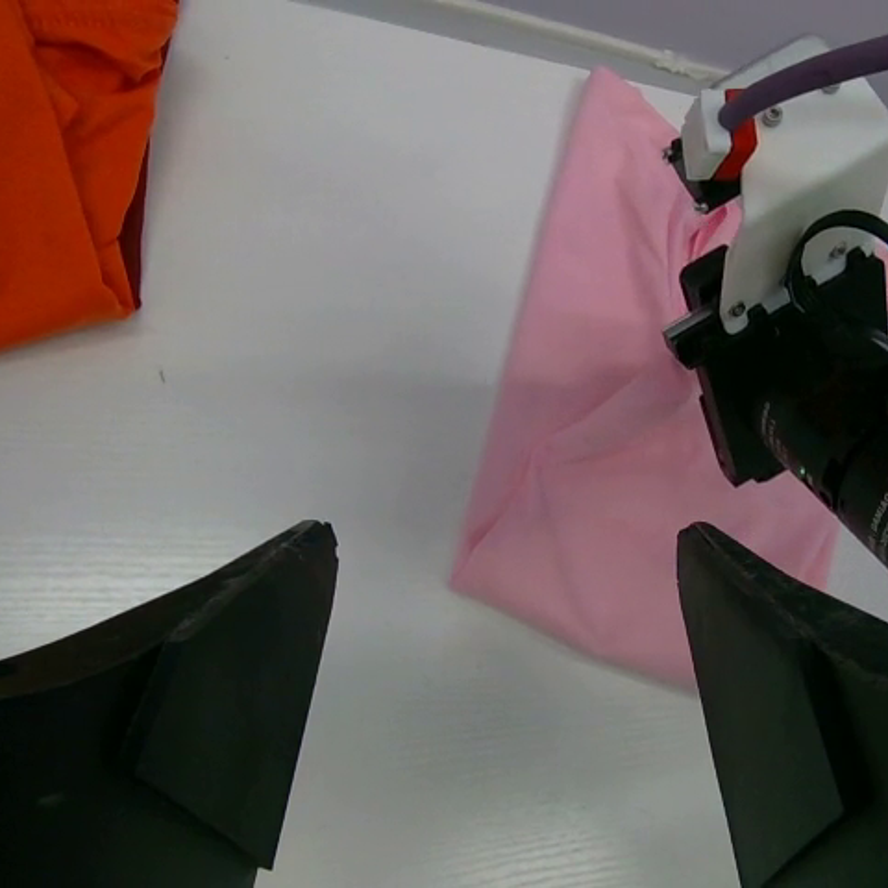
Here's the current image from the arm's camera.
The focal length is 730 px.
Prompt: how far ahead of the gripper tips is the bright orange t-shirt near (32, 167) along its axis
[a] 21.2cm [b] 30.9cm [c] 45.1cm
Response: [a]

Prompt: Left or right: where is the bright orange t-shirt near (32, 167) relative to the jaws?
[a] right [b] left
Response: [b]

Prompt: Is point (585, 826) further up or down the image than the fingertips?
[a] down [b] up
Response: [a]

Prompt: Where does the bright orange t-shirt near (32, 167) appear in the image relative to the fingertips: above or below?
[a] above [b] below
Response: [a]

